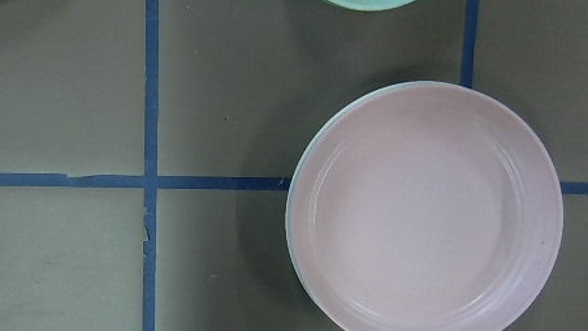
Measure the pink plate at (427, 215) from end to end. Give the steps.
Real span ≈ 20.1 cm
Edges: (327, 315), (522, 120)
Span in the image = √((522 - 327)² + (315 - 120)²) = 276 px
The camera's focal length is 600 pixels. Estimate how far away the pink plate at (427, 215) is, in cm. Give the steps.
Distance = focal length · real span / span in the image = 600 · 20.1 / 276 = 43.7 cm
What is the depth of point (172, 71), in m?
0.457
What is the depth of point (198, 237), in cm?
47.6
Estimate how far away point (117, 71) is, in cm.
45.6
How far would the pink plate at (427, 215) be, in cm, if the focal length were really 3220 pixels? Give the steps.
Distance = focal length · real span / span in the image = 3220 · 20.1 / 276 = 234.5 cm
